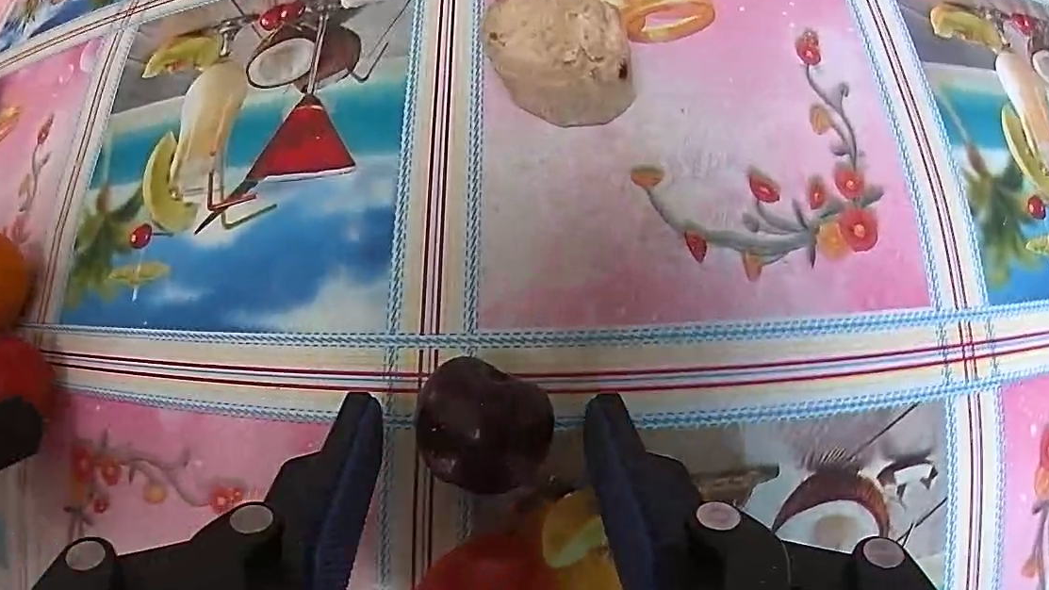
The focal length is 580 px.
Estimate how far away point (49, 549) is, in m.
0.13
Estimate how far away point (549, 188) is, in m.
0.15
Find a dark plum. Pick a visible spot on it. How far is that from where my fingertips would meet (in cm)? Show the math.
Where the fingertips would meet: pixel (485, 418), depth ~ 12.9 cm
Dark plum: pixel (485, 438), depth ~ 10.9 cm
Ahead = object depth - fingertip depth = 10.9 - 12.9 = -2.0 cm
Right of the fingertips ~ 0.0 cm
Down from the fingertips ~ -0.2 cm
Distance = sqrt(ahead**2 + right**2 + down**2) = sqrt((-2.0)**2 + 0.0**2 + (-0.2)**2) = 2.0 cm
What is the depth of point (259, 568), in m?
0.07
